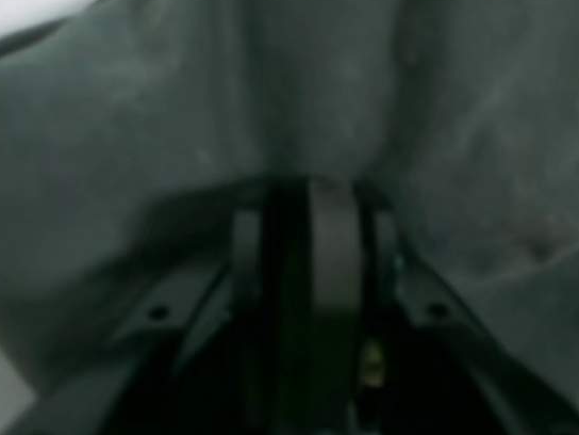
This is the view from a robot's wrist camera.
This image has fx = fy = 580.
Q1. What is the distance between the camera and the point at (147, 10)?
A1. Approximately 10.5 centimeters.

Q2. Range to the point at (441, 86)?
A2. Approximately 12.1 centimeters.

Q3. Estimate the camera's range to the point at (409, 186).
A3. Approximately 12.0 centimeters.

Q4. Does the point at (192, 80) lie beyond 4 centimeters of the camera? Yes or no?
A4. Yes.

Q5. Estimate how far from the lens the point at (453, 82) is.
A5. Approximately 12.1 centimeters.

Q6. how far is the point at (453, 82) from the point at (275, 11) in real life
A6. Approximately 4.0 centimeters.

